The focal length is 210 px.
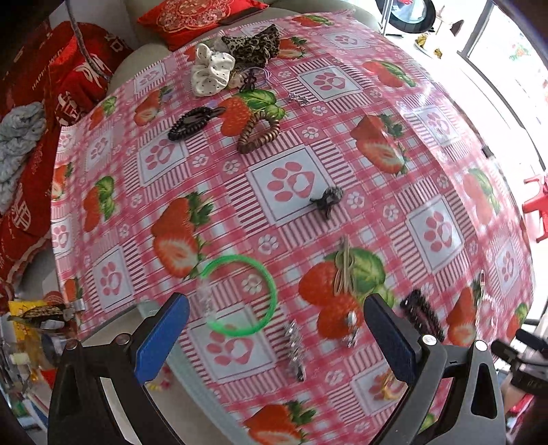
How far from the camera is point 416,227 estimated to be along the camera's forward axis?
0.190 metres

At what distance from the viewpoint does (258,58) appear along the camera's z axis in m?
0.234

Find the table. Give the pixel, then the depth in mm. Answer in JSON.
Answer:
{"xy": [428, 113], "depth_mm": 218}

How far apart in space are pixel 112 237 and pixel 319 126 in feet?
0.968

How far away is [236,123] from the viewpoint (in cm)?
23.0

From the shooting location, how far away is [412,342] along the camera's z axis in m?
0.062

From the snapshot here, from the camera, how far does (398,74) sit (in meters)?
0.237

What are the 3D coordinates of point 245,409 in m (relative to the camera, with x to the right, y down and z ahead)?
(-0.033, 0.187, 0.166)

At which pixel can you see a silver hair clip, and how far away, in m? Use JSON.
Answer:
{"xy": [295, 349], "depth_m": 0.172}

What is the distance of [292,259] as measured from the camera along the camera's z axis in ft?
0.638

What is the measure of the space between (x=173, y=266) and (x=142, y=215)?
77 millimetres

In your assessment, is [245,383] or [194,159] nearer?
[245,383]

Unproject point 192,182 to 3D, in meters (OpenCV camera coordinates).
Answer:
(-0.093, -0.057, 0.217)

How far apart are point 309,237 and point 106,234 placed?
0.852 ft

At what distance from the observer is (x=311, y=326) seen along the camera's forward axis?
0.593ft

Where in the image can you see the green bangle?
(240, 296)

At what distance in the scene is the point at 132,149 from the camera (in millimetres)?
241

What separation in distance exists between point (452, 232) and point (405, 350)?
0.204 metres

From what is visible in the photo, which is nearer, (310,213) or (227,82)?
(310,213)

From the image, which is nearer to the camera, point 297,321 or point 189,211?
point 297,321
